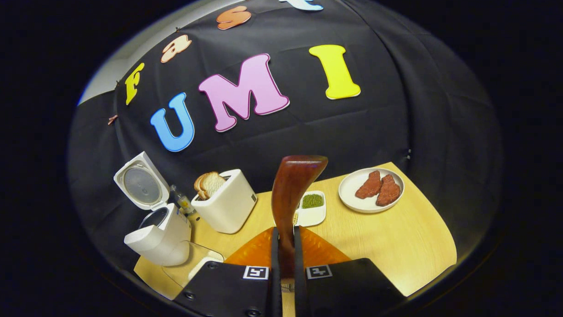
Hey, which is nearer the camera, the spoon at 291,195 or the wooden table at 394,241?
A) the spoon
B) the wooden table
A

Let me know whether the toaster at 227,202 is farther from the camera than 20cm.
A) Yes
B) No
A

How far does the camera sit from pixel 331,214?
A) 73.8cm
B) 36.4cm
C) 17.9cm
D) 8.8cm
B

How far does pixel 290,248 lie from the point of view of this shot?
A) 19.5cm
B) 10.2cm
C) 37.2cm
B

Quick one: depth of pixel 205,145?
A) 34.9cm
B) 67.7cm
B

